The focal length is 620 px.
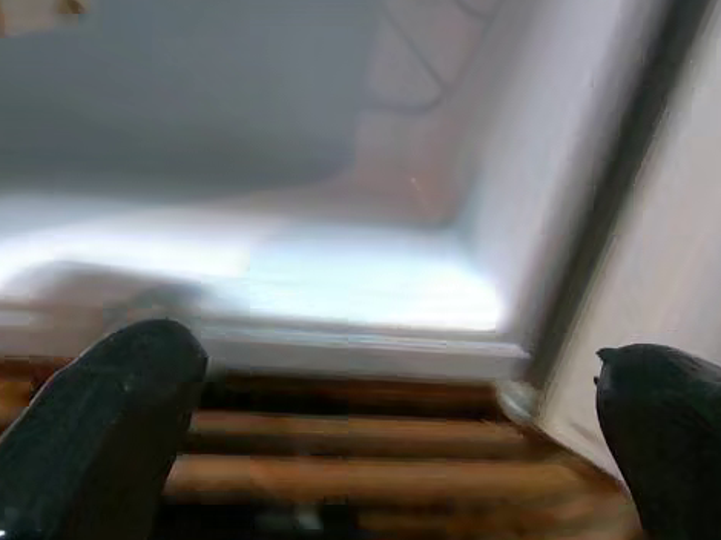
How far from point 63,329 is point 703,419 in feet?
0.943

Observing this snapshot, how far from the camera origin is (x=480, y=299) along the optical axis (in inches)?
14.23

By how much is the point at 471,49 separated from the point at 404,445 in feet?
0.876

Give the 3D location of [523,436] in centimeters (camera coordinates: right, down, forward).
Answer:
(8.9, 9.1, 33.6)

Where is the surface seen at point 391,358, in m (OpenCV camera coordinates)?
(0.017, 0.048, 0.335)

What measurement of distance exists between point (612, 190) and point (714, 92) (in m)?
0.061

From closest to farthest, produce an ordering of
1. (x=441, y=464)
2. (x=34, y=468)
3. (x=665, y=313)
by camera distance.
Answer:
(x=34, y=468) → (x=665, y=313) → (x=441, y=464)

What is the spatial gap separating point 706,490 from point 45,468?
7.3 cm

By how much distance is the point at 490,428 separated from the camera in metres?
0.337

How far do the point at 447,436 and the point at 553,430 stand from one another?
54 millimetres

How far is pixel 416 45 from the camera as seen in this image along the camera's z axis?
17.40 inches

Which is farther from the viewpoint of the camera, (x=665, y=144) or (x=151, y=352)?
(x=665, y=144)

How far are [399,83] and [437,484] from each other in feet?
0.956

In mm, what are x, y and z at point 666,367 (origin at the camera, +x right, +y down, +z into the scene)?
(42, 13, 85)

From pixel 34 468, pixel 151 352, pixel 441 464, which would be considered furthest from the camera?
pixel 441 464

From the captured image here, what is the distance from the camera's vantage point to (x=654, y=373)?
3.36 inches

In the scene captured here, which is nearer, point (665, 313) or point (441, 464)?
point (665, 313)

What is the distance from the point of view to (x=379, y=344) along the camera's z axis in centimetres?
32.9

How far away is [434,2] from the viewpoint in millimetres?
417

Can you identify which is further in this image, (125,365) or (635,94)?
(635,94)

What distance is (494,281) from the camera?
0.361 m

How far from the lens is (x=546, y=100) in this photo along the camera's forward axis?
13.09 inches

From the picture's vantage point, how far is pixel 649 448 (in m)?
0.085
